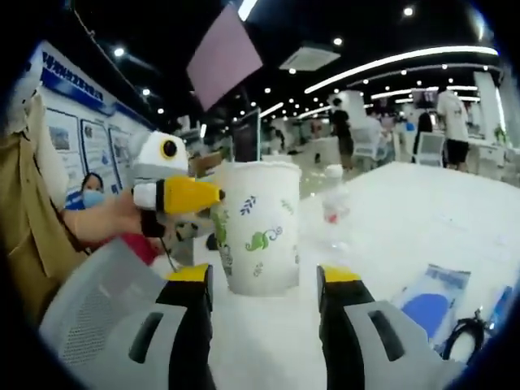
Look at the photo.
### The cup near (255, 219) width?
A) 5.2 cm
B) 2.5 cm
A) 5.2 cm

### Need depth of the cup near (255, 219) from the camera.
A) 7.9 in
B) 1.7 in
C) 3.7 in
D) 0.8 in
C) 3.7 in

